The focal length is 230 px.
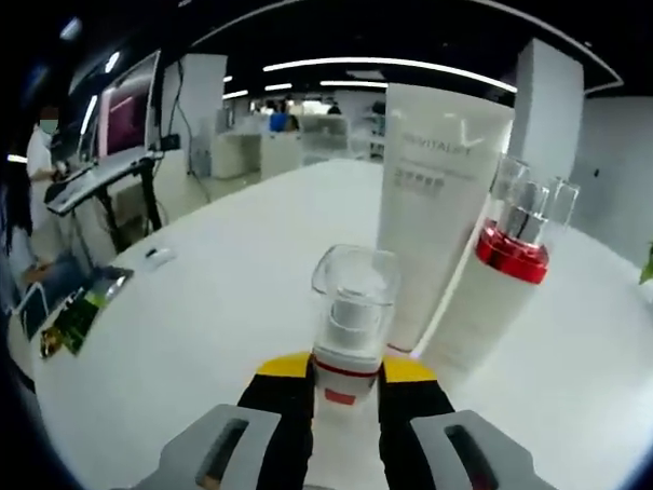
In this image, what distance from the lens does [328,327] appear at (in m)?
0.087

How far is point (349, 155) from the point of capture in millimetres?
1741

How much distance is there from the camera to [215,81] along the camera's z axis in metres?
2.889

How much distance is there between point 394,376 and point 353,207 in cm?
38.8

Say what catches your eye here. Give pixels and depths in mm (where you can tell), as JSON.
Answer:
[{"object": "white counter", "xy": [204, 305], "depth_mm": 209}, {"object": "tall white tube", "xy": [437, 214], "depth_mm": 92}, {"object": "small clear-capped white bottle", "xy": [350, 316]}]

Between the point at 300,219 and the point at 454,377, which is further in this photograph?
the point at 300,219

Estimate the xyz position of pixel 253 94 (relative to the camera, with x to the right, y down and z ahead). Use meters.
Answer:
(-1.610, -3.143, 3.856)

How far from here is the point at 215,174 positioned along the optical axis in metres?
2.994

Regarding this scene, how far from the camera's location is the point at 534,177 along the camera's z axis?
2.46 inches

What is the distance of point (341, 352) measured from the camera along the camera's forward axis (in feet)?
0.279

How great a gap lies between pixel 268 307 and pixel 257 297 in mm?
19

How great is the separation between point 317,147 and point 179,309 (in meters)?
1.846

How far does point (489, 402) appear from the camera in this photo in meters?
0.117

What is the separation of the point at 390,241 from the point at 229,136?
3439mm

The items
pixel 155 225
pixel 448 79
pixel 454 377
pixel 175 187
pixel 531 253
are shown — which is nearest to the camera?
pixel 531 253

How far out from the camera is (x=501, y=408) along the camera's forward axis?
0.354ft

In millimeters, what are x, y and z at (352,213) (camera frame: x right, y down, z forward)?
(48, -60, 425)

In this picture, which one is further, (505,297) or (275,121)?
(275,121)
